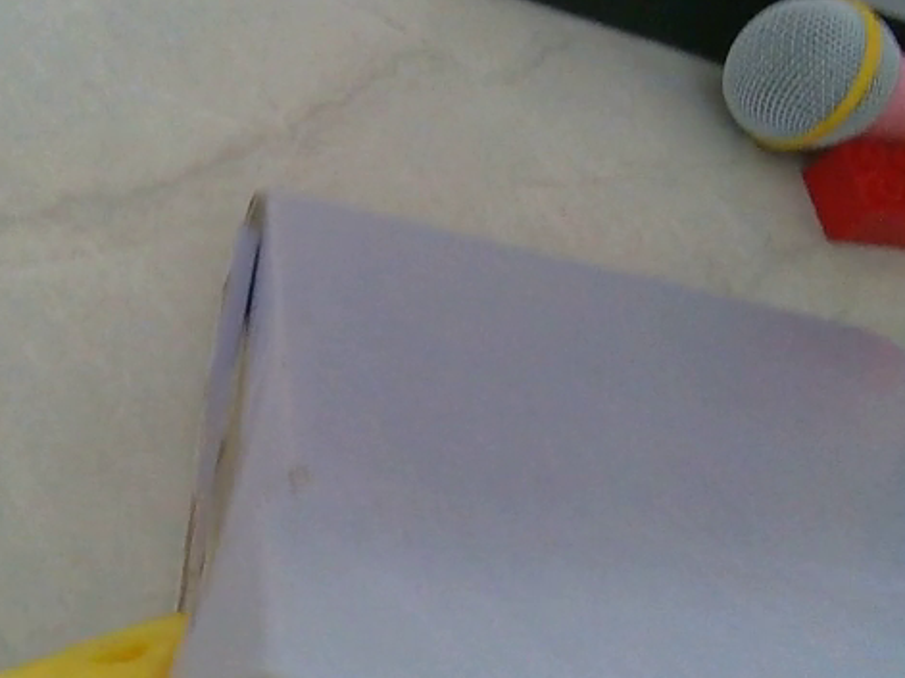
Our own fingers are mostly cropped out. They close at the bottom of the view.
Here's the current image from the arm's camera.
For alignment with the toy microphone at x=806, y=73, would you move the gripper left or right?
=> right
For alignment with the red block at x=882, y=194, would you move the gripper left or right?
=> right
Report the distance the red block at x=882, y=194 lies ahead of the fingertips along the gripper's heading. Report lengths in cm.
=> 19.8 cm
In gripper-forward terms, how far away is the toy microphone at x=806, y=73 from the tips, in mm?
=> 203 mm
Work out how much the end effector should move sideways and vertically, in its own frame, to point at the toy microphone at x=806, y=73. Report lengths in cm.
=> 15.0 cm right, 5.1 cm up
